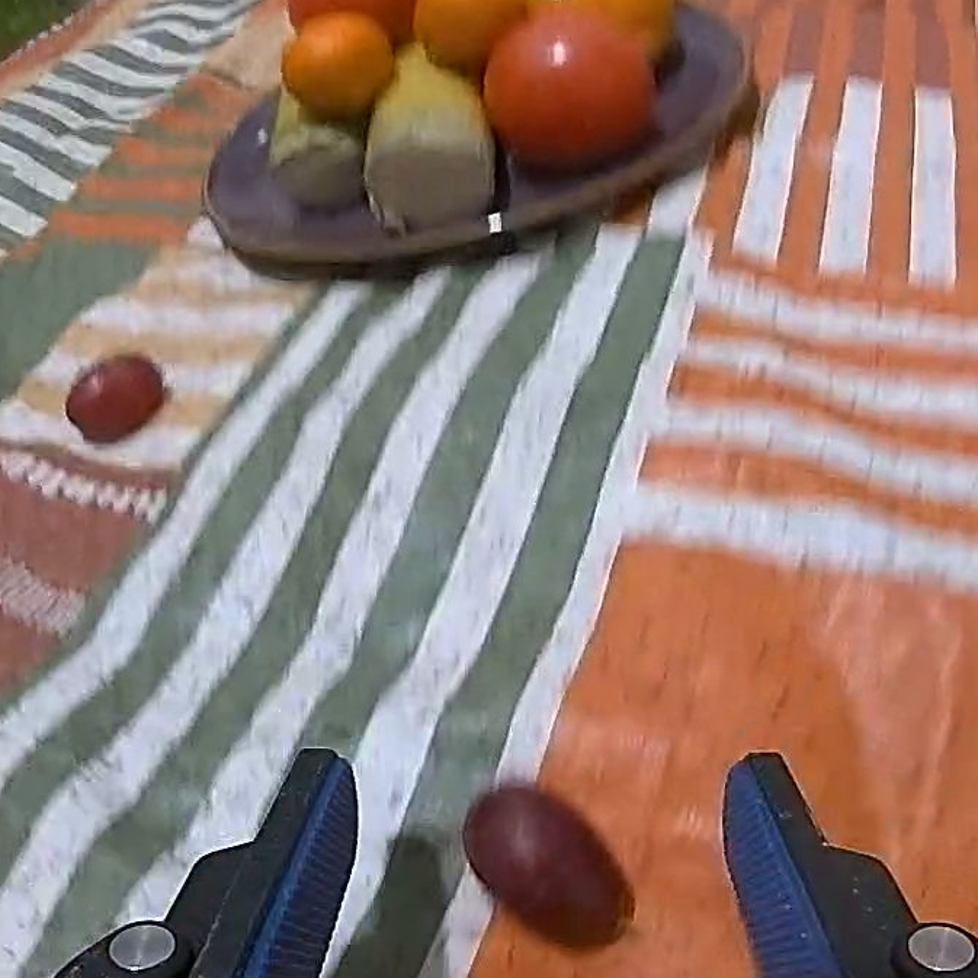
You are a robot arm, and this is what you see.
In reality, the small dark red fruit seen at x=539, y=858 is 18 mm wide.
